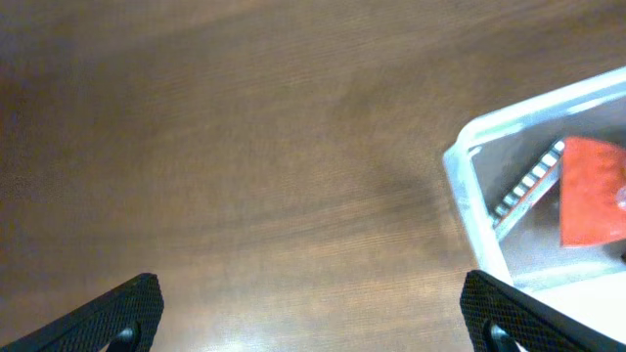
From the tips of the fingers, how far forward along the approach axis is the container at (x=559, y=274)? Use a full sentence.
The approach-axis offset between the TCP and the container at (x=559, y=274) is 15.9 centimeters.
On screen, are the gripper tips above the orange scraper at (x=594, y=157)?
No.
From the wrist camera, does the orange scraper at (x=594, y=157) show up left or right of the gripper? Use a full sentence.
In the photo, the orange scraper at (x=594, y=157) is found to the right of the gripper.
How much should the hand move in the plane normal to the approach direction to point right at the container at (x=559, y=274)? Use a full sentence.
The sideways and vertical offset from the gripper's axis to the container at (x=559, y=274) is 23.6 centimeters right and 14.4 centimeters down.
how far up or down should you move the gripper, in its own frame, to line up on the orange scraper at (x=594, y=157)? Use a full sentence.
The gripper's vertical error to the orange scraper at (x=594, y=157), expressed in its own frame, is 3.4 centimeters down.
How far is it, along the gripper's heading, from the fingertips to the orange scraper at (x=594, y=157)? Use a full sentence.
Along the gripper's pointing direction, the orange scraper at (x=594, y=157) lies ahead of the fingertips by 18.3 centimeters.
